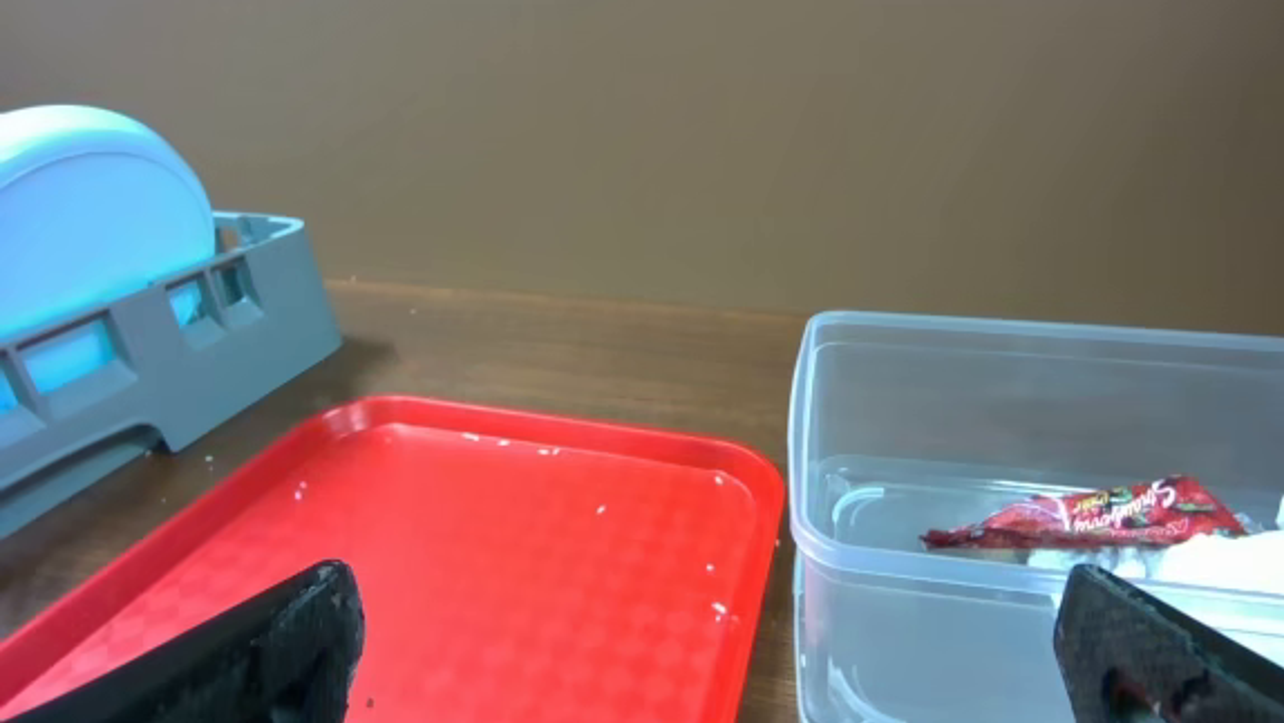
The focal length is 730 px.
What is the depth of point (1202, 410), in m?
0.373
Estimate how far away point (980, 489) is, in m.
0.410
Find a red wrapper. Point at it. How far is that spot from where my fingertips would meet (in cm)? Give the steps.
Where the fingertips would meet: pixel (707, 599), depth ≈ 9.5 cm
Red wrapper: pixel (1150, 513), depth ≈ 34.4 cm
Ahead = object depth - fingertip depth = 34.4 - 9.5 = 24.9 cm
Right of the fingertips ≈ 21.1 cm
Down from the fingertips ≈ 5.2 cm
Distance = √(ahead² + right² + down²) = √(24.9² + 21.1² + 5.2²) = 33.0 cm
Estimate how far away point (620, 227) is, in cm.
63.6
